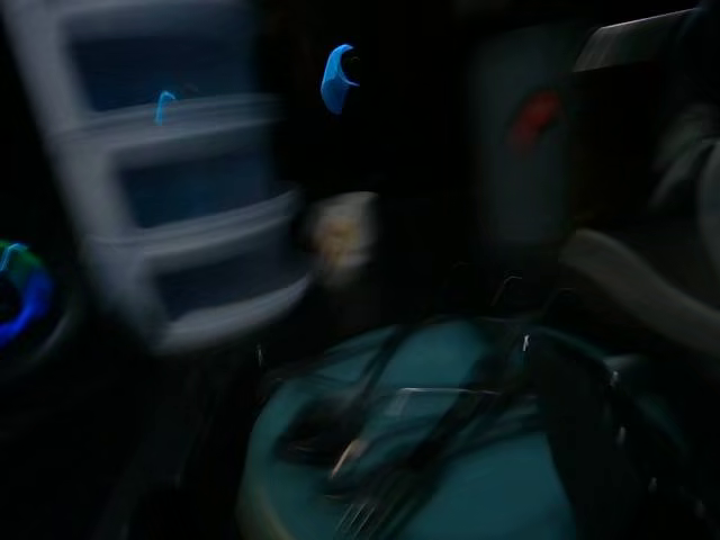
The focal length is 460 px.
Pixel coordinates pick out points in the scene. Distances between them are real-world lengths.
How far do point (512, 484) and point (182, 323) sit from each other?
356mm

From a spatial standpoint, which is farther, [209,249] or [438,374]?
[209,249]

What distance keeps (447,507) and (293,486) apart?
0.077 meters

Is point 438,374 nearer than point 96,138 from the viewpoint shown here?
Yes

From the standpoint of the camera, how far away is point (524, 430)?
0.828 ft

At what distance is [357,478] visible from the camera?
0.766ft

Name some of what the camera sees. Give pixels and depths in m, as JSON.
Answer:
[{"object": "plate", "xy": [495, 505], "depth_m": 0.210}]

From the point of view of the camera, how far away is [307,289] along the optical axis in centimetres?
53.3

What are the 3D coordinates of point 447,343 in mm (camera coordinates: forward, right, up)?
(339, 61, -54)

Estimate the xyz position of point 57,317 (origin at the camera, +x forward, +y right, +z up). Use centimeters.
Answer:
(35.0, -23.6, -3.6)

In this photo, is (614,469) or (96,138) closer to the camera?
(614,469)

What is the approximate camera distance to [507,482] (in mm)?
221

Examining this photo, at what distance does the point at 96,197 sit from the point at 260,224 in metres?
0.147

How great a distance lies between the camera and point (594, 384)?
0.082 meters

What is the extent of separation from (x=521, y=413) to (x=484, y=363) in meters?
0.051

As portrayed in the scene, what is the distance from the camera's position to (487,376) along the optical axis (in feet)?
0.981

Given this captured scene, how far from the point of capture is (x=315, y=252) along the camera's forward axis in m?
0.601

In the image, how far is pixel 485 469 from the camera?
231mm
